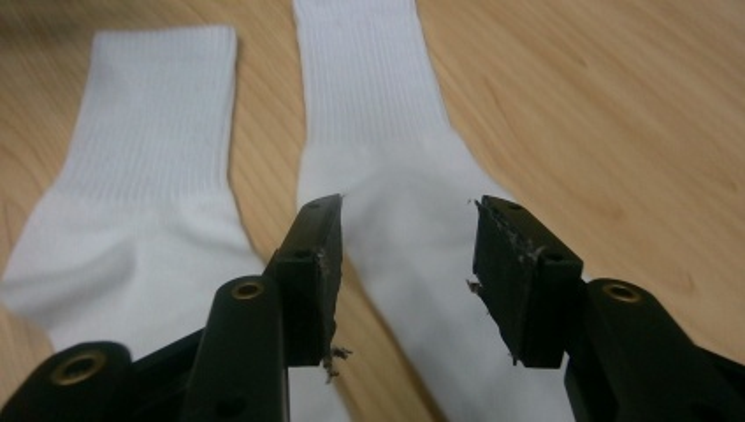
Question: Find the true width of the ribbed cuff located at [148, 146]. Answer in centimetres. A rough figure will do.
Answer: 7cm

Question: What distance is the white sock located at [387, 155] from the camera at (centimetres)? A rough figure will do.
Answer: 19cm

